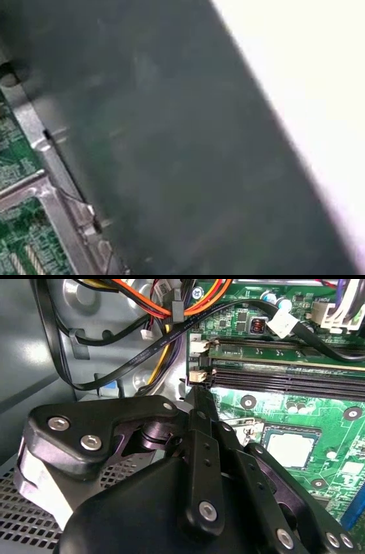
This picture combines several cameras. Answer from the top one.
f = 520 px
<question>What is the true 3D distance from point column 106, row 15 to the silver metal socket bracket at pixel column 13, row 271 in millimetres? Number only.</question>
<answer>124</answer>
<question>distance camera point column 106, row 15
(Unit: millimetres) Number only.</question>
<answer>78</answer>
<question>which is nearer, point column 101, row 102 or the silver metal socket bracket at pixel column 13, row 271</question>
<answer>point column 101, row 102</answer>
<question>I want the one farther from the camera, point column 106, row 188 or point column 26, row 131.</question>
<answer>point column 26, row 131</answer>
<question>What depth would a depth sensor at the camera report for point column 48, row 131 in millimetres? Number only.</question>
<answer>186</answer>
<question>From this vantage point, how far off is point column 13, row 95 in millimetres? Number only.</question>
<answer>190</answer>
